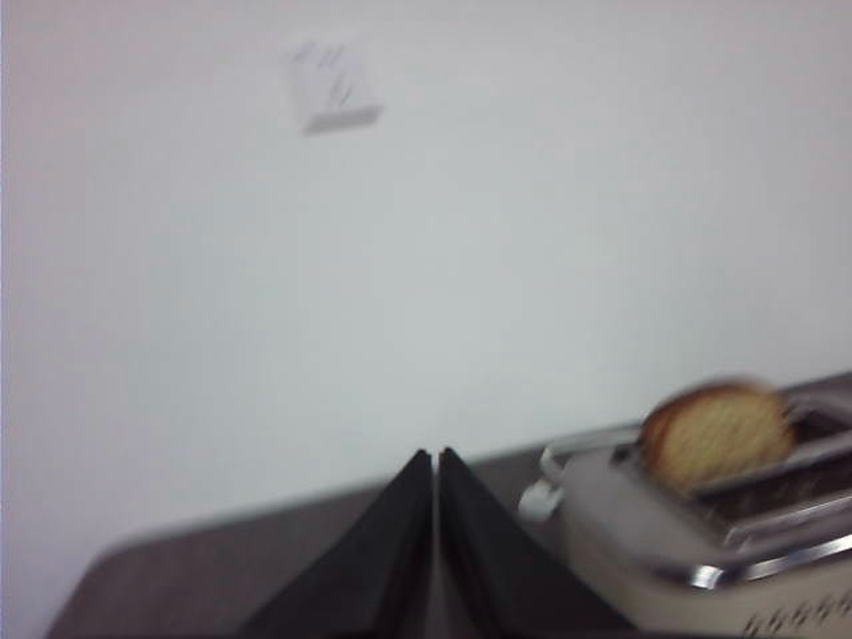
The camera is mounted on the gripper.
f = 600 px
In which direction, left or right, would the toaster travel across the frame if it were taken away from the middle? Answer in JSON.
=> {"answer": "right"}
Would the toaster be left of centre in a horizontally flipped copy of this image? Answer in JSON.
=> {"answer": "yes"}
